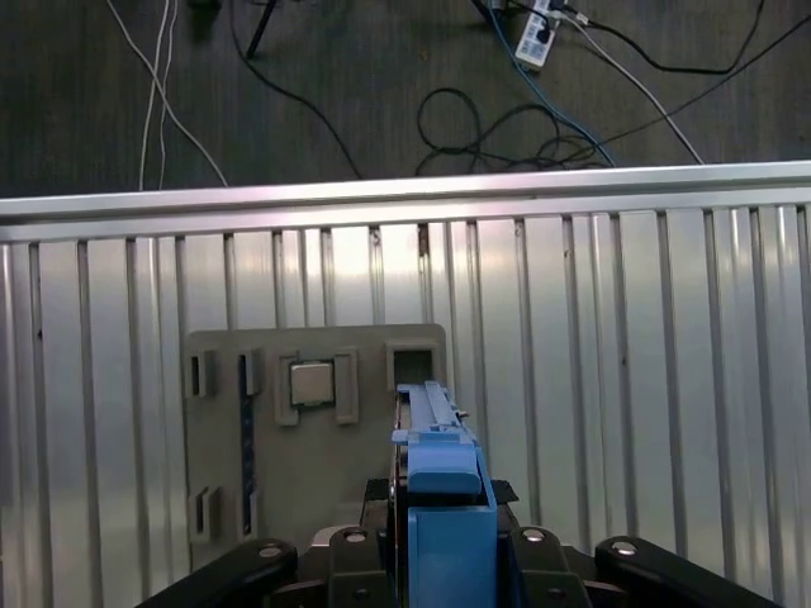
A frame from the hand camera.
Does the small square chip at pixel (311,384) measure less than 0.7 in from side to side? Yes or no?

No.

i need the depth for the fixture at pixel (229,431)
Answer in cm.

Roughly 39.9 cm.

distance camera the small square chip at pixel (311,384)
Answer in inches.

Roughly 15.5 in.

